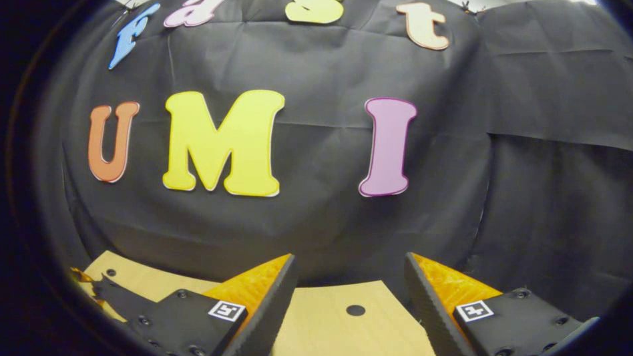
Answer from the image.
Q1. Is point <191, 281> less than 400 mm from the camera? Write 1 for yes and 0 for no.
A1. 0

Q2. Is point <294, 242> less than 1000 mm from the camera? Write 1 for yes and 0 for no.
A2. 1

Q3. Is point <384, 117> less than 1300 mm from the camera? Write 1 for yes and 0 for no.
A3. 1

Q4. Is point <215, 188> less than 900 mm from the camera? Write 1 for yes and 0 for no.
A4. 1

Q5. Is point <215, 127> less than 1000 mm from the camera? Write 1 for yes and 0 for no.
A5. 1

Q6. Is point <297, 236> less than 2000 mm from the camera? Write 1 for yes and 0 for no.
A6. 1

